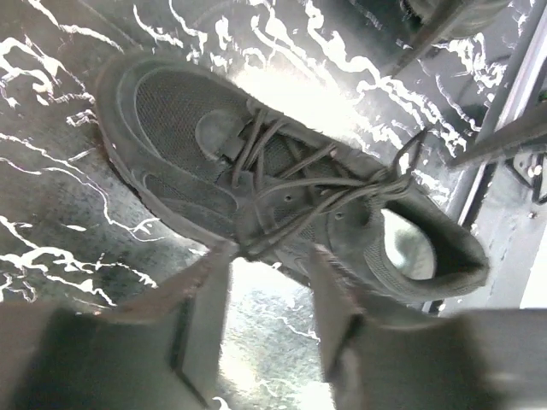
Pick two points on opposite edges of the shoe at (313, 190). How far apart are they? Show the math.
True span ≈ 24.0 cm
Edges: (101, 129), (473, 237)
Span in pixels = √((473 − 101)² + (237 − 129)²) = 387 px
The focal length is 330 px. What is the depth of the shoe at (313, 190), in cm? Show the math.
Depth = focal length × true span ÷ span in pixels = 330 × 24.0 ÷ 387 = 20.5 cm
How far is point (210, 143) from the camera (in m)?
0.19
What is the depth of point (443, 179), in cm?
36.0
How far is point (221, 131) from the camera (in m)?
0.19
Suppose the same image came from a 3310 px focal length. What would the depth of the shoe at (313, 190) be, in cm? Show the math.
Depth = focal length × true span ÷ span in pixels = 3310 × 24.0 ÷ 387 = 205.3 cm
